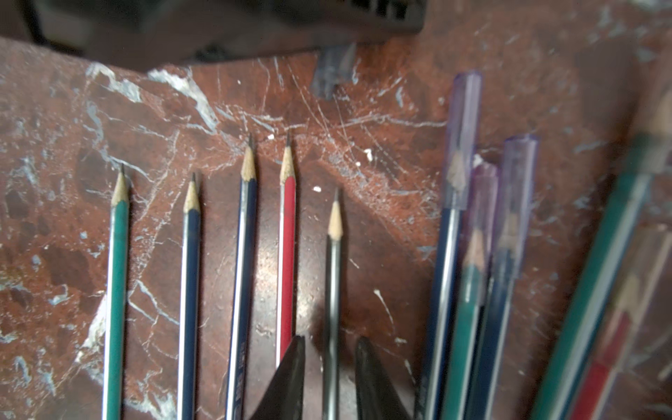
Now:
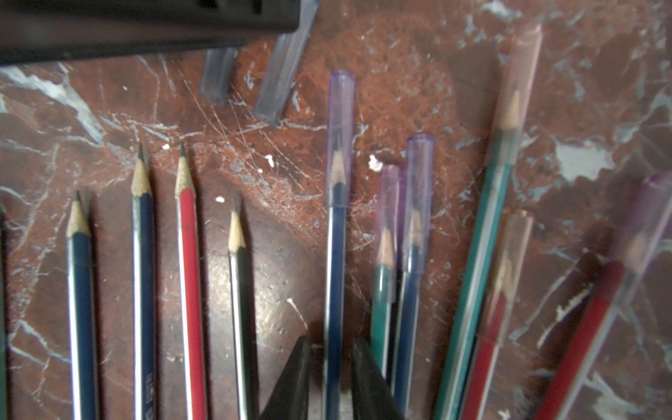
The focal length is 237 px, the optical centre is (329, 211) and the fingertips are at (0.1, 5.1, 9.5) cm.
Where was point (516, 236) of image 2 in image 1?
[648, 252]
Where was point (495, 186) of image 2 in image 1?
[634, 196]
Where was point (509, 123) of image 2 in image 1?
[659, 127]
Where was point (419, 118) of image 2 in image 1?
[533, 118]
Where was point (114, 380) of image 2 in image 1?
[209, 344]
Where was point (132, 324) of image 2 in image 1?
[232, 296]
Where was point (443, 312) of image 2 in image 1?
[544, 325]
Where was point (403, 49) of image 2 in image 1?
[522, 45]
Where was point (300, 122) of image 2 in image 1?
[402, 118]
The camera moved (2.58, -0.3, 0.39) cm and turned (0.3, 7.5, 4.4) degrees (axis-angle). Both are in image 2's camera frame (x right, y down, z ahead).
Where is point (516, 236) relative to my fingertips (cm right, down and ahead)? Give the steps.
Same point in image 1: (648, 252)
Lens distortion: small
Without the rotation = (648, 252) rotated by (-0.3, -7.5, -4.4) degrees = (575, 227)
Parallax in x = 575 − 516 = 59 px
Pixels from centre = 575 − 329 = 246 px
Depth = (focal length × move right − pixels from centre × move ahead) ÷ parallax = (237 × 2.58 − 246 × 0.39) ÷ 59 = (611.46 − 95.94) ÷ 59 = 515.52 ÷ 59 = 8.7 cm
Right of the camera = (x − centre x) × depth ÷ focal length = (516 − 329) × 8.7 ÷ 237 = 6.9 cm
Down from the camera = (y − centre y) × depth ÷ focal length = (236 − 211) × 8.7 ÷ 237 = 0.9 cm
Offset = (right, down, depth) − fingertips = (6.9, 0.9, 8.7) − (0.1, 5.1, 9.5) = (6.8, -4.2, -0.8) cm
Between the fingers? no
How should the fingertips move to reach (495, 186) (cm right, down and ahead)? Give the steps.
Same point in image 1: (634, 196)
Lens distortion: small
Without the rotation = (634, 196) rotated by (-0.3, -7.5, -4.4) degrees = (561, 180)
Parallax in x = 561 − 495 = 66 px
Pixels from centre = 561 − 329 = 232 px
Depth = (focal length × move right − pixels from centre × move ahead) ÷ parallax = (237 × 2.58 − 232 × 0.39) ÷ 66 = (611.46 − 90.48) ÷ 66 = 520.98 ÷ 66 = 7.9 cm
Right of the camera = (x − centre x) × depth ÷ focal length = (495 − 329) × 7.9 ÷ 237 = 5.5 cm
Down from the camera = (y − centre y) × depth ÷ focal length = (186 − 211) × 7.9 ÷ 237 = -0.8 cm
Offset = (right, down, depth) − fingertips = (5.5, -0.8, 7.9) − (0.1, 5.1, 9.5) = (5.4, -5.9, -1.6) cm
Between the fingers? no
